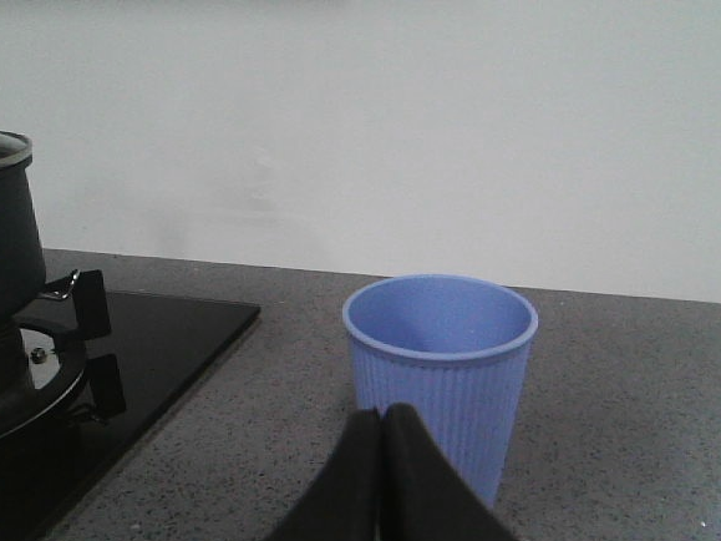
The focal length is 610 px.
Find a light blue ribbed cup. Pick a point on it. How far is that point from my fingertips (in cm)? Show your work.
Where the fingertips would meet: at (391, 451), depth ≈ 11.7 cm
Light blue ribbed cup: at (440, 342), depth ≈ 29.8 cm
Ahead = object depth - fingertip depth = 29.8 - 11.7 = 18.1 cm
Right of the fingertips ≈ 2.5 cm
Down from the fingertips ≈ -0.4 cm
Distance = √(ahead² + right² + down²) = √(18.1² + 2.5² + (-0.4)²) = 18.3 cm
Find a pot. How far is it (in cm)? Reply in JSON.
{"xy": [14, 254], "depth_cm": 34.0}
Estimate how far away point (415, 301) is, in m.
0.293
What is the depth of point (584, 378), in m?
0.414
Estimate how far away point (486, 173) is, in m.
0.535
